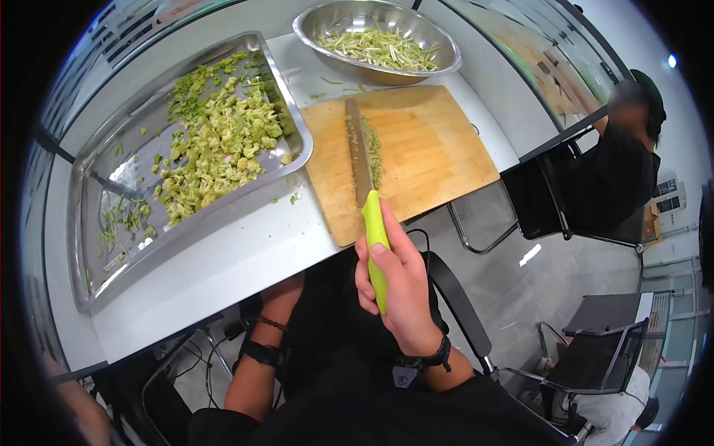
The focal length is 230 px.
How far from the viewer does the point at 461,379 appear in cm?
29.6

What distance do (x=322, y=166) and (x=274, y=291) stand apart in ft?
0.850

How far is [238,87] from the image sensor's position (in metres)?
0.301

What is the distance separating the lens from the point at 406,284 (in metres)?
0.213

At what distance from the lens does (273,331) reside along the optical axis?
34.9 cm

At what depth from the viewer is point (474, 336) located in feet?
1.367

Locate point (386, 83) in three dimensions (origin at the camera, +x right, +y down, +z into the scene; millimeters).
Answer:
(31, -286, 361)

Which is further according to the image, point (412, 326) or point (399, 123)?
point (399, 123)

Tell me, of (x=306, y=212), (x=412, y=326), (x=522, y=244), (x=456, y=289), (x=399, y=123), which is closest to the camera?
(x=412, y=326)

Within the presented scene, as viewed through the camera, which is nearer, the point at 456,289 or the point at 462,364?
the point at 462,364

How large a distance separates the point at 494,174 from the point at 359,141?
0.834 feet

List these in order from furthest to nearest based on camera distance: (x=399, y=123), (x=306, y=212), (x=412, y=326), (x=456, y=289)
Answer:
(x=456, y=289) > (x=399, y=123) > (x=306, y=212) > (x=412, y=326)

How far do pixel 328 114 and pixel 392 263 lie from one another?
242mm

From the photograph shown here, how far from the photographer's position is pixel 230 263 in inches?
10.35

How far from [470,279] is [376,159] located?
1122mm

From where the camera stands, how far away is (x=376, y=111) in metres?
0.325

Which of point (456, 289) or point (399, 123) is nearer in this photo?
point (399, 123)

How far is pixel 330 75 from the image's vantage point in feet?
1.112

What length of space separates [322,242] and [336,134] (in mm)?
157

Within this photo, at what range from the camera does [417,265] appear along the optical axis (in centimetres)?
23.0

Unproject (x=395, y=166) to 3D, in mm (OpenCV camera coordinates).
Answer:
(37, -99, 316)

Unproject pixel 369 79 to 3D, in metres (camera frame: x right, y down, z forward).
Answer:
(0.000, -0.291, 0.352)

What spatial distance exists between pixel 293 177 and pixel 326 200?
64 millimetres
